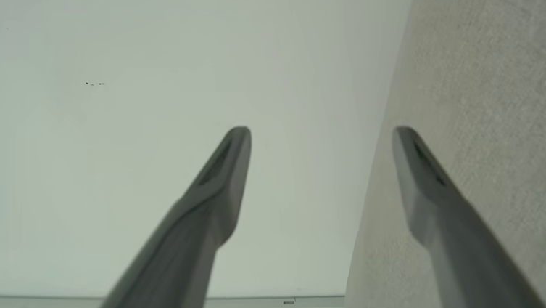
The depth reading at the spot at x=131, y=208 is 32.9 inches.
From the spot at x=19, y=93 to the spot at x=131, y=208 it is 12.3 inches.
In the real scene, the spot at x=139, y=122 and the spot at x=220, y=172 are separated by 26.1 inches, point to point.
